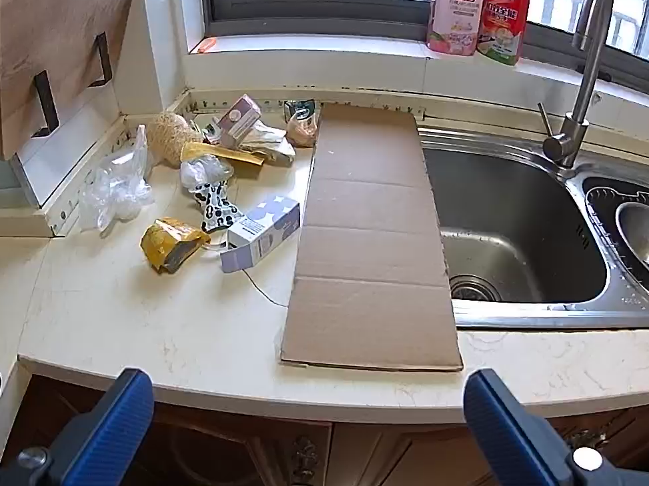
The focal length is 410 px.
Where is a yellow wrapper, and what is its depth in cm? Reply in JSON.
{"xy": [173, 243], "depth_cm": 40.4}
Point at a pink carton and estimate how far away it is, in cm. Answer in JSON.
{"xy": [239, 117], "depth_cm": 51.7}
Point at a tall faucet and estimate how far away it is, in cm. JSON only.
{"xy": [593, 29], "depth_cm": 32.8}
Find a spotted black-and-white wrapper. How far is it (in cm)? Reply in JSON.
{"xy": [215, 205], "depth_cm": 47.3}
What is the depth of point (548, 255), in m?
0.617
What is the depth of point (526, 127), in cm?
66.3
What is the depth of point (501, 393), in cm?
10.1
